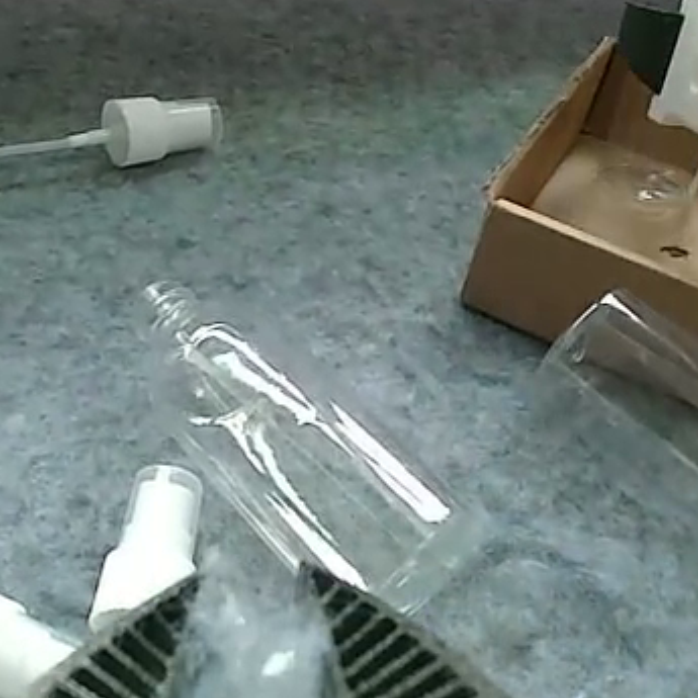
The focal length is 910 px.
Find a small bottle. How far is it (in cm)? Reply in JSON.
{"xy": [336, 498], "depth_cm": 25.1}
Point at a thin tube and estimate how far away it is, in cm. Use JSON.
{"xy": [94, 138], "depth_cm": 32.9}
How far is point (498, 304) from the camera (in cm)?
30.6
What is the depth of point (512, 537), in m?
0.250
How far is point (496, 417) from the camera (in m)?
0.280
